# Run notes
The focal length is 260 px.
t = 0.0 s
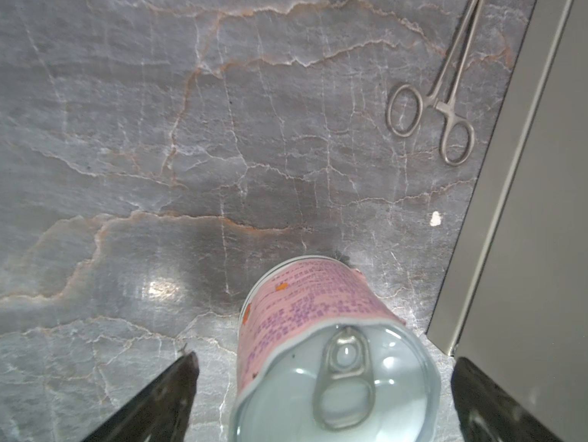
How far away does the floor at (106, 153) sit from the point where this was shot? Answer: 4.6in
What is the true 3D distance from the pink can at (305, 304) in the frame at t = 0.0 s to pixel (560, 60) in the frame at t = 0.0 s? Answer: 6.8in
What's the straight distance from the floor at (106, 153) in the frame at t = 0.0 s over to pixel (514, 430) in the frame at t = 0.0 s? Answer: 6.4in
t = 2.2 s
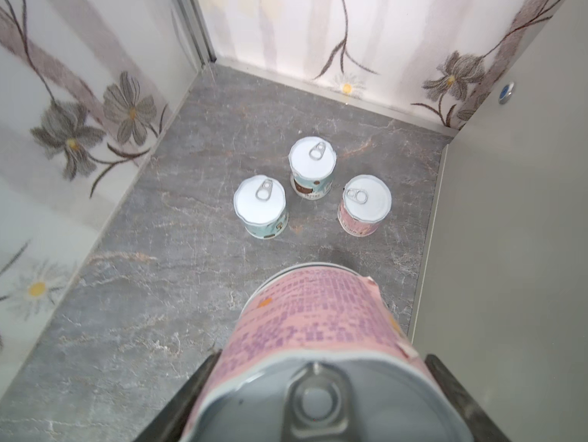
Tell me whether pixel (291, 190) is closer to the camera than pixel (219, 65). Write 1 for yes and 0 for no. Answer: 1
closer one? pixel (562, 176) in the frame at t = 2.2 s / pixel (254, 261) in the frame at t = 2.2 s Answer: pixel (562, 176) in the frame at t = 2.2 s
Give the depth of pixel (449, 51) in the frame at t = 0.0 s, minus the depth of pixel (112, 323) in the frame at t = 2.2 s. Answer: -10.2in
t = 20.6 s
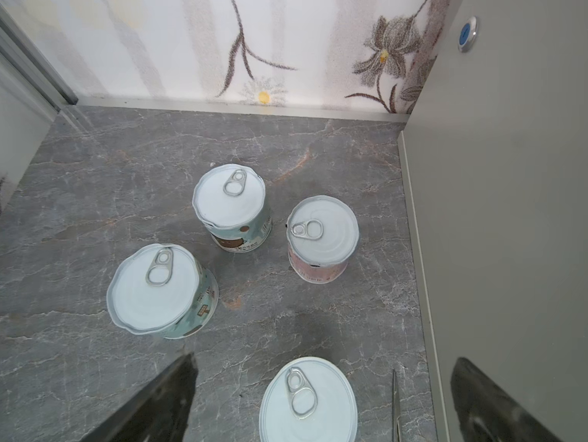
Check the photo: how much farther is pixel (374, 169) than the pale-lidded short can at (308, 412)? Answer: 6.8in
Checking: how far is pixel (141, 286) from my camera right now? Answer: 9.5in
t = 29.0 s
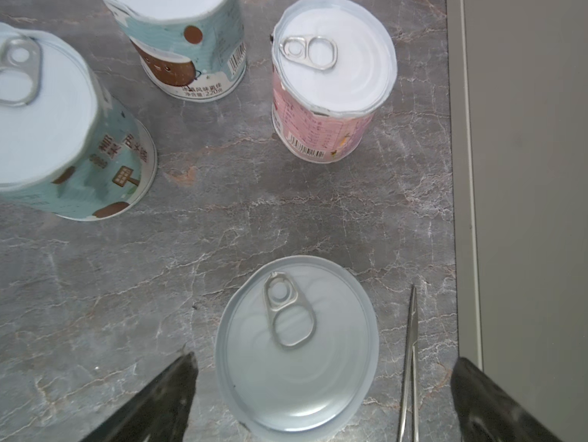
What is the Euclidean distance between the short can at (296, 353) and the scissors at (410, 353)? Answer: 4.3in
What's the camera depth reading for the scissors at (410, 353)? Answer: 7.0in
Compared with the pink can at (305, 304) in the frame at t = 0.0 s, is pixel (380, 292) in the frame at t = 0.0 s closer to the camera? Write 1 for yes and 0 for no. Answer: 0
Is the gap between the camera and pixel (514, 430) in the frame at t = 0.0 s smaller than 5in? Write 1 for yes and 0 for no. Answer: 1
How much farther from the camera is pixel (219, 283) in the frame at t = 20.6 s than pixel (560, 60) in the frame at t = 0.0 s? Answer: 7.2in
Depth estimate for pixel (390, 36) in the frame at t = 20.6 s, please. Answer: 13.9in
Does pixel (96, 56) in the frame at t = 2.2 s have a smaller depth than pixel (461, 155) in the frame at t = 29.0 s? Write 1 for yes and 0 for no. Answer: 0
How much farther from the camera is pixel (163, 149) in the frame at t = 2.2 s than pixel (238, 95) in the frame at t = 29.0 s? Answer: 11.1in
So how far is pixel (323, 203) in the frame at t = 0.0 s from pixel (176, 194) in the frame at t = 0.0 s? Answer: 2.8in
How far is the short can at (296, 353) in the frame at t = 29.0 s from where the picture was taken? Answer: 4.6in
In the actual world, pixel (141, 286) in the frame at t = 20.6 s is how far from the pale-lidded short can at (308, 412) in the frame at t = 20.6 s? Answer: 6.8in
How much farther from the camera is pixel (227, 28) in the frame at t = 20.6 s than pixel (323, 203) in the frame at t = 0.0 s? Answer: 8.9in
